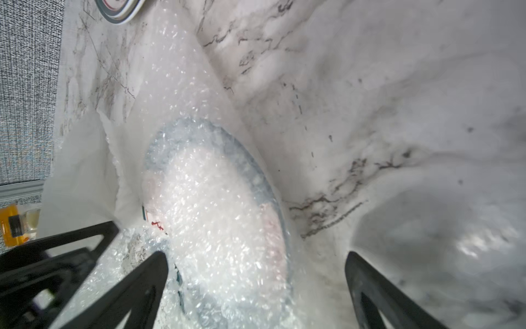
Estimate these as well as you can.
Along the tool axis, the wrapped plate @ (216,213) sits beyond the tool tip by 0.049 metres.
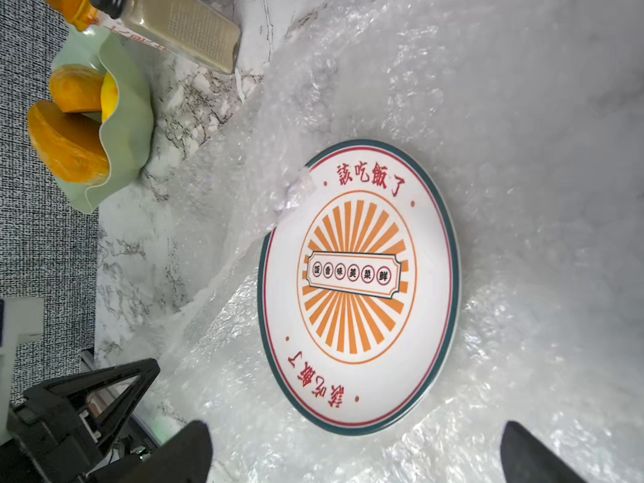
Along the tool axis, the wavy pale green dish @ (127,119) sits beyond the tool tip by 0.325 metres.
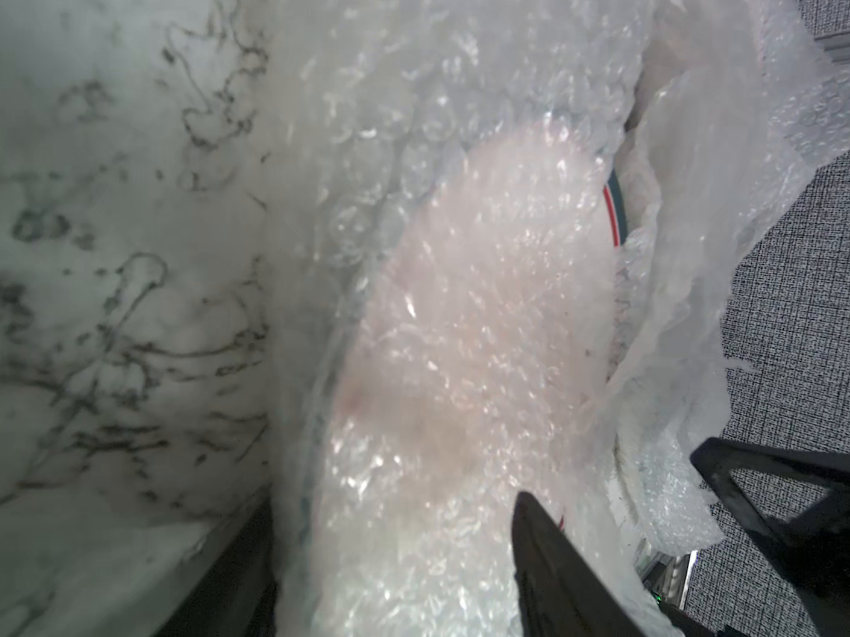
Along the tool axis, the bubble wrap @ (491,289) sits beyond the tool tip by 0.040 metres.
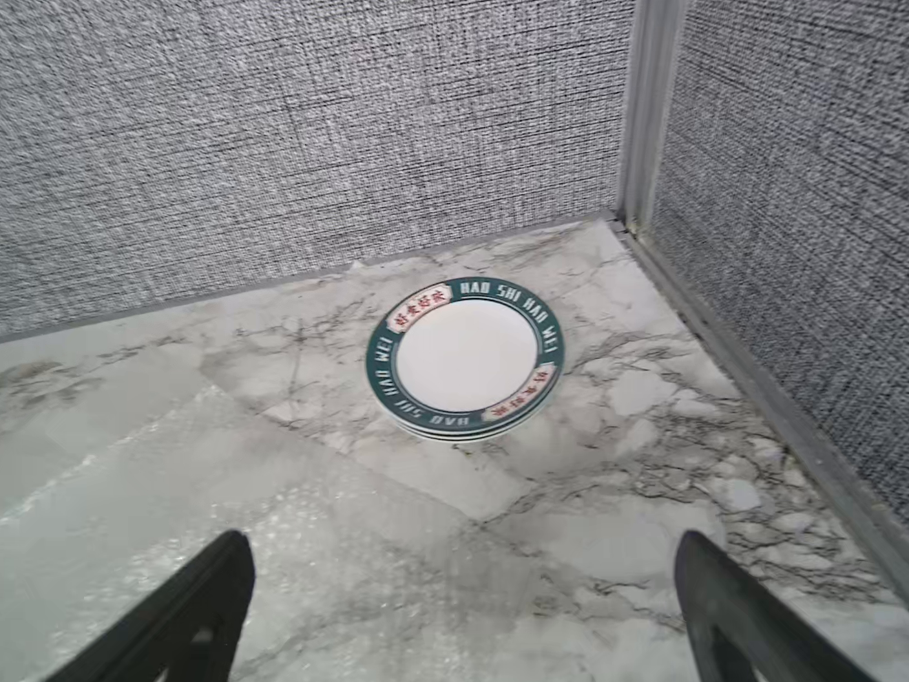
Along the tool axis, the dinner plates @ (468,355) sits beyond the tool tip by 0.300 metres.
